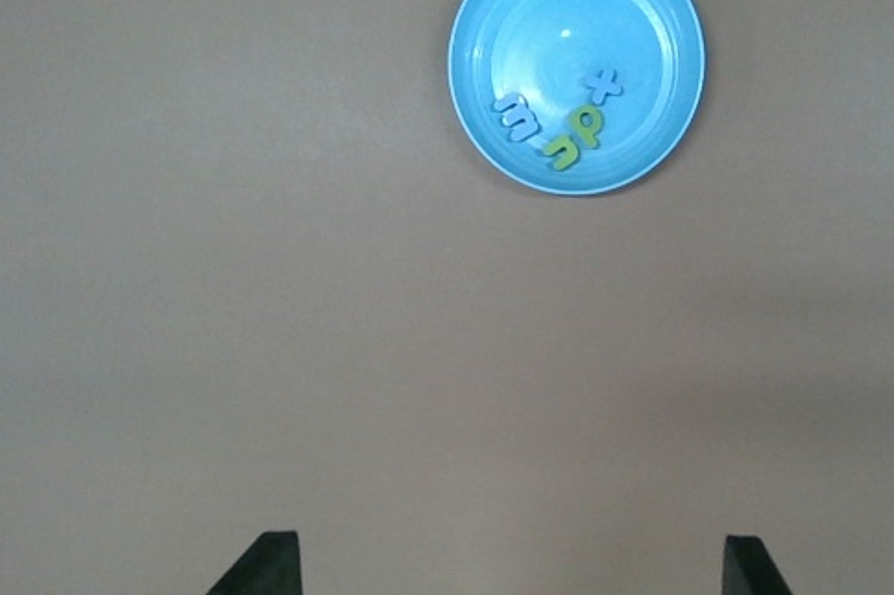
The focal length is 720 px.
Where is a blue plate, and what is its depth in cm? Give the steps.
Position in the image: (577, 56)
Edges: (449, 62), (704, 62)
Span in the image = 704 - 449 = 255 px
True span ≈ 20.0 cm
Distance = focal length × true span / span in the image = 720 × 20.0 / 255 = 56.5 cm
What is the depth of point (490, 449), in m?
0.634
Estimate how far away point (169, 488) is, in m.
0.653
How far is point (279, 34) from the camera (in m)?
0.585
